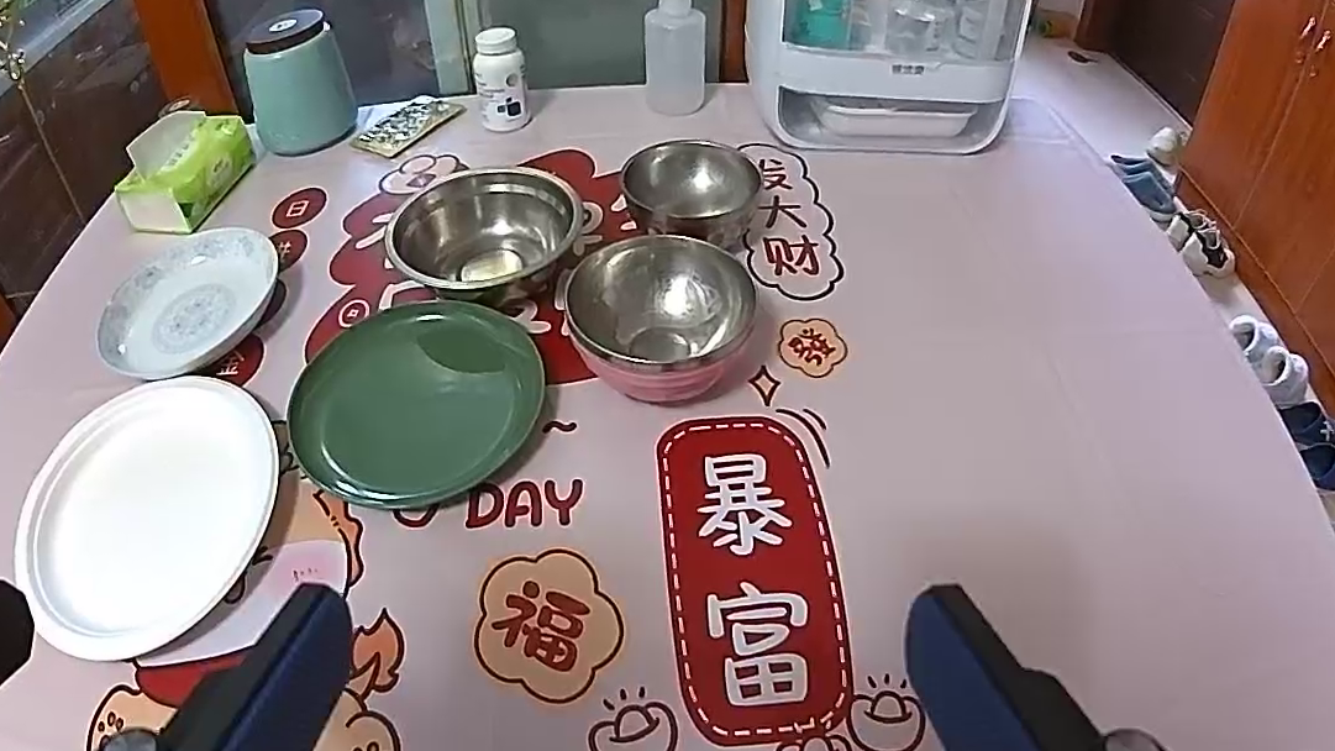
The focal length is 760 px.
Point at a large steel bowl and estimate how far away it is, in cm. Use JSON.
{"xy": [488, 236], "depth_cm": 59.5}
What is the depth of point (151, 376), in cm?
51.7
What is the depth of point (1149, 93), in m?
2.456
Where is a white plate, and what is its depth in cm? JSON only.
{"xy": [152, 516], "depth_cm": 43.7}
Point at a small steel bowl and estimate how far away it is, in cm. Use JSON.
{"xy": [688, 193], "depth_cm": 59.1}
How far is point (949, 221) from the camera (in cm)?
61.7
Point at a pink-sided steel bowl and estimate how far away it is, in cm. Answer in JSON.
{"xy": [663, 316], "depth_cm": 49.6}
